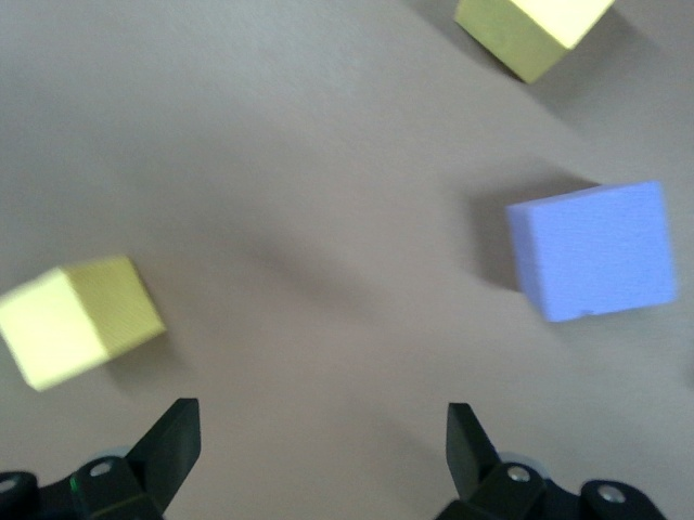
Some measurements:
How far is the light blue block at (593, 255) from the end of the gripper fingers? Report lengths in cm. 14.8 cm
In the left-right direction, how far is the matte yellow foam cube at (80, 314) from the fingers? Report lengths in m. 0.152 m left
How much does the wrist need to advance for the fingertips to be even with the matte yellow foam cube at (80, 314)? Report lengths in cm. 8.9 cm
